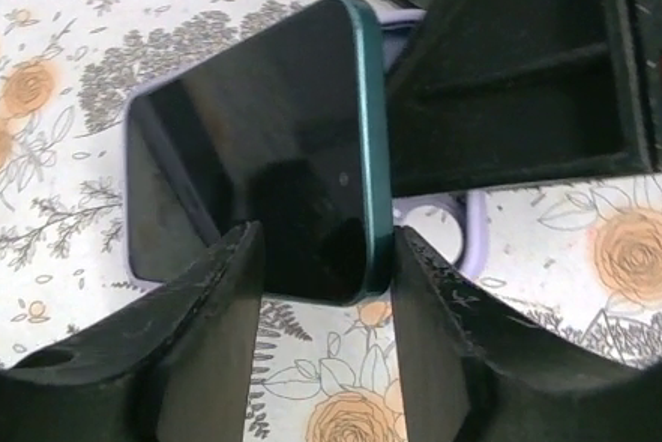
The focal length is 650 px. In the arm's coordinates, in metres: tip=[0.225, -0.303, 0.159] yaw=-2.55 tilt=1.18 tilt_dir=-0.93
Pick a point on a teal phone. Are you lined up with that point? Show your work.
Teal phone: at (287, 152)
Spot straight below the gripper: (318, 242)
Error right in the picture ≈ -0.008 m
Error up in the picture ≈ 0.022 m
Picture right, in the arm's axes = (cos(yaw), sin(yaw)) = (cos(-2.55), sin(-2.55)) = (-0.830, -0.558)
Picture up, in the arm's axes = (-sin(yaw), cos(yaw)) = (0.558, -0.830)
Move = error right × picture right + error up × picture up = -0.008 × (-0.830, -0.558) + 0.022 × (0.558, -0.830) = (0.019, -0.014) m
New position = tip + move = (0.225, -0.303) + (0.019, -0.014) = (0.244, -0.317) m
Distance to move = √(0.019² + (-0.014)²) = 0.024 m
Lined up (within 0.02 m)? 0.024 ≥ 0.02, so no
